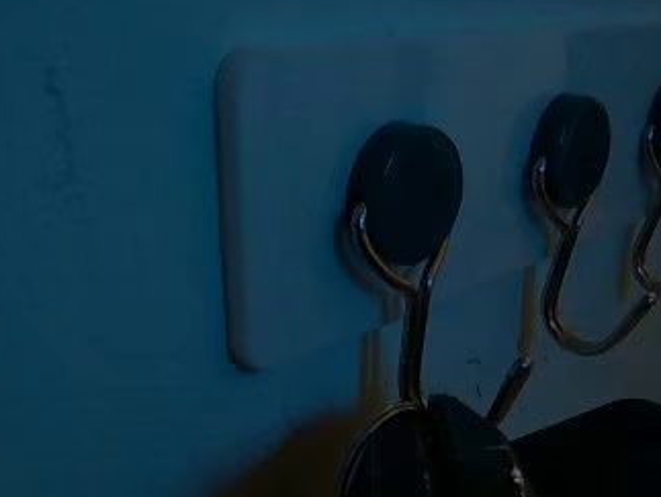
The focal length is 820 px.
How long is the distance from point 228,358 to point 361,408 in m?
0.027

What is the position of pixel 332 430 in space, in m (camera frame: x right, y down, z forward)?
(0.000, 0.025, 0.112)

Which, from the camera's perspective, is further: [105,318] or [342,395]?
[342,395]

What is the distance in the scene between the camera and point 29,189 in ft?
0.248

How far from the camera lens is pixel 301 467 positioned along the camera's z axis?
0.109 meters

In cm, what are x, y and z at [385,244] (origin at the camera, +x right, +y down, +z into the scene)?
(0.7, 0.0, 10.3)

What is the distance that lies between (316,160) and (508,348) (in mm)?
59

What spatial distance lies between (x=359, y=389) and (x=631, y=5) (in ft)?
0.272

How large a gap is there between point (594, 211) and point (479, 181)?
37 mm

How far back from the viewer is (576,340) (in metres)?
0.152

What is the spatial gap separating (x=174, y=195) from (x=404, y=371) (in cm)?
4.4

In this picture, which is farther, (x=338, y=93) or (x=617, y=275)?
(x=617, y=275)

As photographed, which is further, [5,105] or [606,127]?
[606,127]

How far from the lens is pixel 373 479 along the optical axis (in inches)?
3.28

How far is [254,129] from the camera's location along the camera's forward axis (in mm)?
89

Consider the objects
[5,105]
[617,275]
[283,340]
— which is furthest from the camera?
[617,275]

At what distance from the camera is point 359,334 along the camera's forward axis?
110mm

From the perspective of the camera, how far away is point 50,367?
81mm

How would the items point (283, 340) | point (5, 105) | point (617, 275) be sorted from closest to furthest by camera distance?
point (5, 105), point (283, 340), point (617, 275)

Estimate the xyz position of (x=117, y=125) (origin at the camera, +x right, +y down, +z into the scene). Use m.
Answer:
(-0.020, -0.011, 0.080)

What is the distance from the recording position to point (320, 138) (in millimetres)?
95

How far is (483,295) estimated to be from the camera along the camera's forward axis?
128 mm
